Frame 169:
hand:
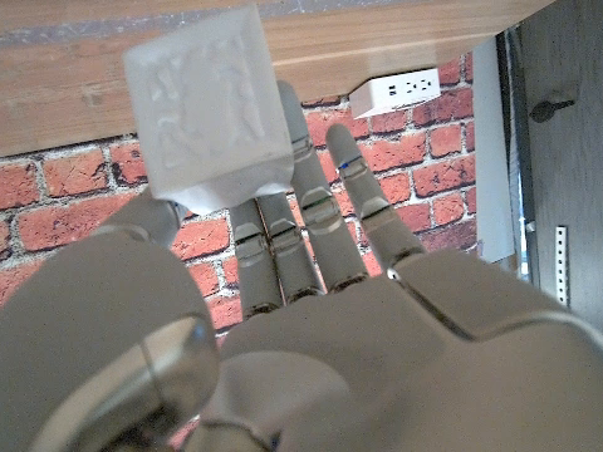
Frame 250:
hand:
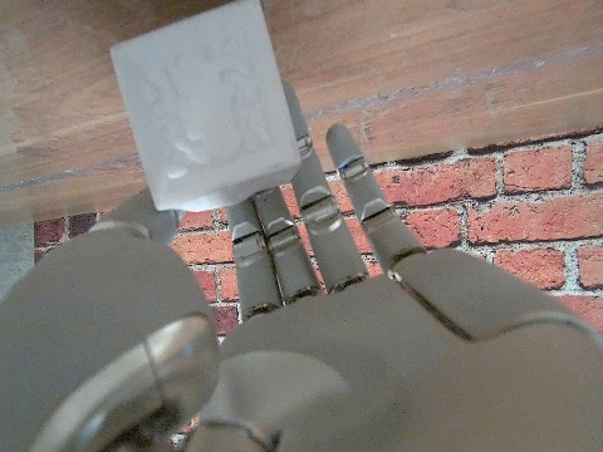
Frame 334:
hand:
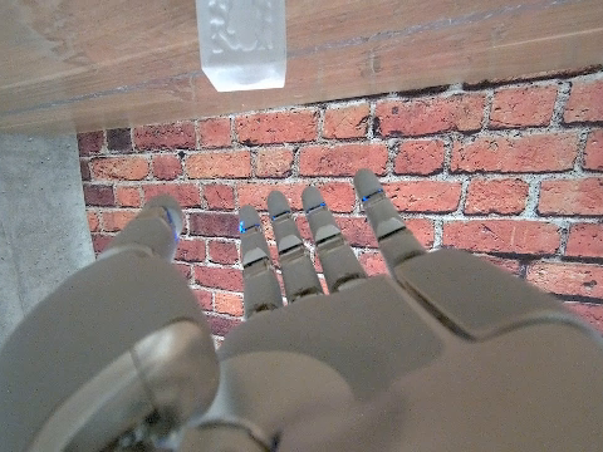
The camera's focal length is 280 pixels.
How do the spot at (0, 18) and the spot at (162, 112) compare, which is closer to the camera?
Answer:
the spot at (0, 18)
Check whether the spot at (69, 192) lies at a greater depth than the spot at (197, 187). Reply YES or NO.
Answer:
YES
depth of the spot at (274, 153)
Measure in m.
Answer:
0.62 meters
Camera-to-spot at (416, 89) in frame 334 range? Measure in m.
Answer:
0.54 meters
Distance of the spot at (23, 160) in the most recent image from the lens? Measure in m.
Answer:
0.68 meters
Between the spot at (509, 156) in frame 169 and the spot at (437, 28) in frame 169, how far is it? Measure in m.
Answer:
1.37 meters
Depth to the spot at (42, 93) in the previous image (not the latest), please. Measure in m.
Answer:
0.15 meters
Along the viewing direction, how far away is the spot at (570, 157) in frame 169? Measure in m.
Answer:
1.31 meters
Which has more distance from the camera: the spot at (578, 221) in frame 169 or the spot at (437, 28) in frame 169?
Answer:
the spot at (578, 221) in frame 169
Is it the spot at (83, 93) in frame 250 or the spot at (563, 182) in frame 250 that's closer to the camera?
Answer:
the spot at (83, 93) in frame 250
